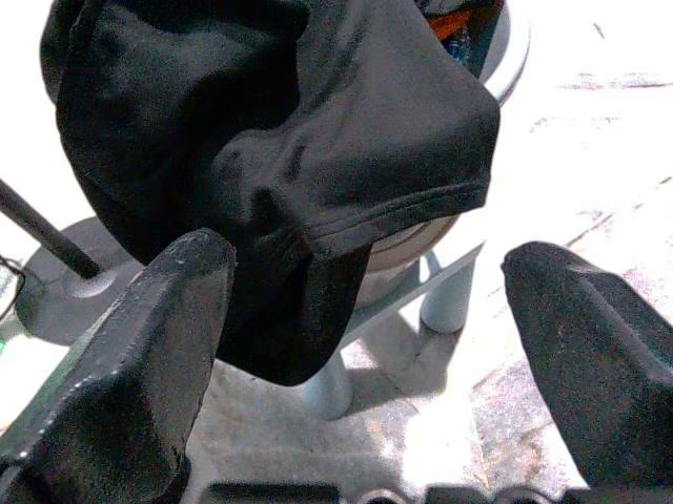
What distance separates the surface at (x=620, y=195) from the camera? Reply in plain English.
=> The z-distance from the camera to the surface at (x=620, y=195) is 85 cm.
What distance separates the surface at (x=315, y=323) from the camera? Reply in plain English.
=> The z-distance from the camera to the surface at (x=315, y=323) is 26 cm.
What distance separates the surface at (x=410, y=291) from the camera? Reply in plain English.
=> The z-distance from the camera to the surface at (x=410, y=291) is 51 cm.
